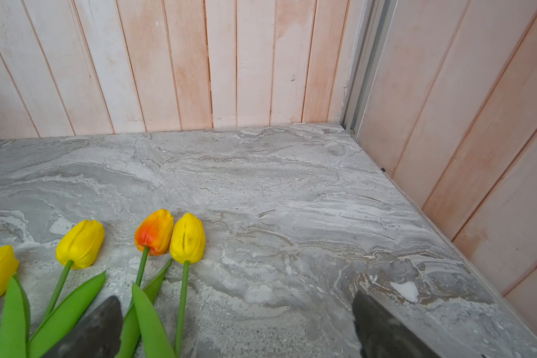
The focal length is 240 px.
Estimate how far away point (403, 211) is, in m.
0.285
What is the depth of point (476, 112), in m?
0.267
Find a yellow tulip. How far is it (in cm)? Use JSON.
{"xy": [187, 248], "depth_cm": 22.1}
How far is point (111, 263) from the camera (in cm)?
24.1
